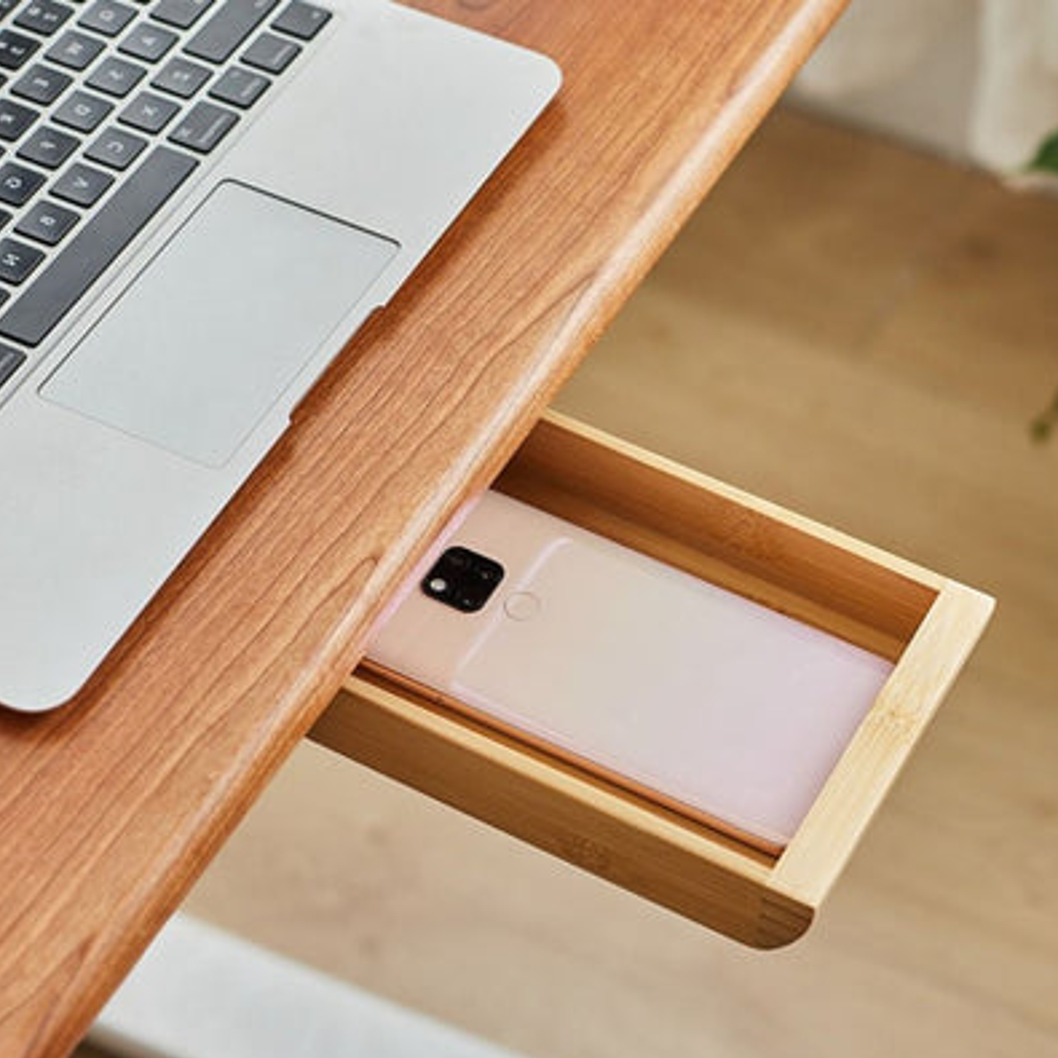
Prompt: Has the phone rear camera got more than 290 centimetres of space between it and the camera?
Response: No

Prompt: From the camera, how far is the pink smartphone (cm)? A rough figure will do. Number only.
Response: 125

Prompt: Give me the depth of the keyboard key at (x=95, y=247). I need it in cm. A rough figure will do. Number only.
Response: 110

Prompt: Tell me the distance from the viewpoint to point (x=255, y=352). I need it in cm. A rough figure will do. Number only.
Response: 108

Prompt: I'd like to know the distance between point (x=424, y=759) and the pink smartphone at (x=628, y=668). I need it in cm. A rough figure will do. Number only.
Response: 11

